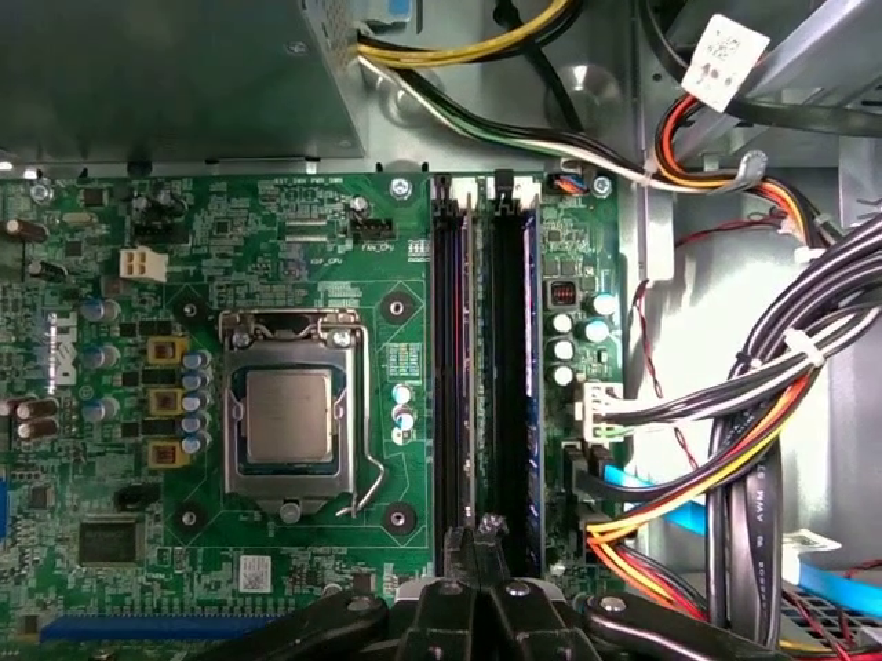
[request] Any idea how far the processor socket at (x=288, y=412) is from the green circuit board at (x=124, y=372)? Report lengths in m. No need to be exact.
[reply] Roughly 0.06 metres.
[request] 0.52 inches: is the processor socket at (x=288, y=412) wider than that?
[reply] Yes.
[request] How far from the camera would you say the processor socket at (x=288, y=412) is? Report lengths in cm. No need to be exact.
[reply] Roughly 19 centimetres.
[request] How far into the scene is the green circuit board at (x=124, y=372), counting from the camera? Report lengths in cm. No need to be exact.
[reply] Roughly 20 centimetres.
